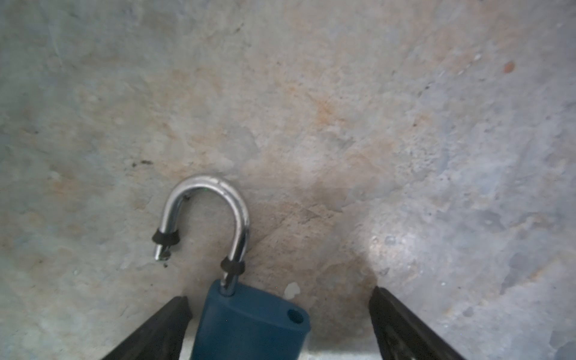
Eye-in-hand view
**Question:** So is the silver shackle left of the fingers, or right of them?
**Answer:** left

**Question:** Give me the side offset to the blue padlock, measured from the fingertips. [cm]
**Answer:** left: 0.9cm

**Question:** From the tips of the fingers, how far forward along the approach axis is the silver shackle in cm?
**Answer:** 0.7cm

